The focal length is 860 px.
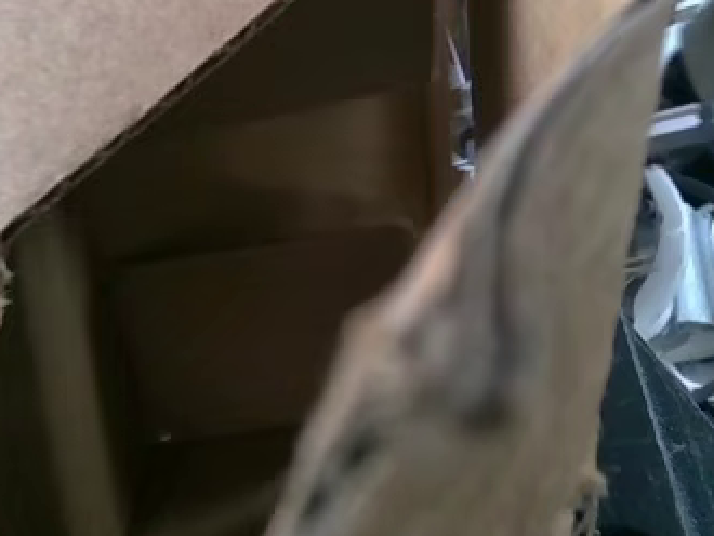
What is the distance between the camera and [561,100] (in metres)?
0.061

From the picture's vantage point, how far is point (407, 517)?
5.8 cm

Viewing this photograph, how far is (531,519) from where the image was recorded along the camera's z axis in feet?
0.220

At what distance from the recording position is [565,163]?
6.0 centimetres

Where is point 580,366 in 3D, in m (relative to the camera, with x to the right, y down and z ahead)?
(0.017, 0.007, 0.065)

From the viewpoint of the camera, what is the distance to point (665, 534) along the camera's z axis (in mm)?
70

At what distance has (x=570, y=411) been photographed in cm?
6.5

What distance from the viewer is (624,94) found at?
6.3 cm

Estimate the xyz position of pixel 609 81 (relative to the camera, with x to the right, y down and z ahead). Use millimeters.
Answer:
(19, -14, 61)

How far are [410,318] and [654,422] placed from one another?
0.103 feet

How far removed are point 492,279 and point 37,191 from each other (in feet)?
0.100

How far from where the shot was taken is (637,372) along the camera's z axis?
0.245 ft

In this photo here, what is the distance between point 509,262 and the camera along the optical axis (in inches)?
2.23

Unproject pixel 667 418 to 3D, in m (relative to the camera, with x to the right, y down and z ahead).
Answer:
(0.027, 0.013, 0.073)
